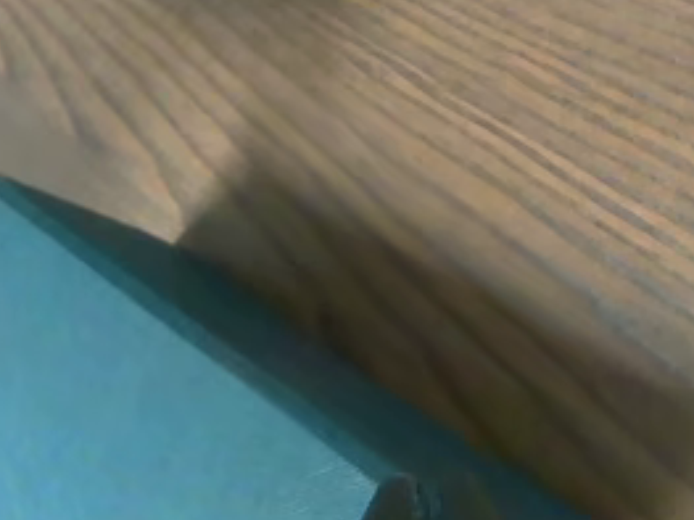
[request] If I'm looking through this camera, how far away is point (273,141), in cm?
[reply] 32.1 centimeters
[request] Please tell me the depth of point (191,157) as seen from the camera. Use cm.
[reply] 34.3 centimeters
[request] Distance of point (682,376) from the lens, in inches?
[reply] 8.6 inches
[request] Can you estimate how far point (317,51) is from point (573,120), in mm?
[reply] 109 millimeters
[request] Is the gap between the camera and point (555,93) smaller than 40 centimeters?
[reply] Yes
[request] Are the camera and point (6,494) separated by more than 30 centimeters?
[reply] No
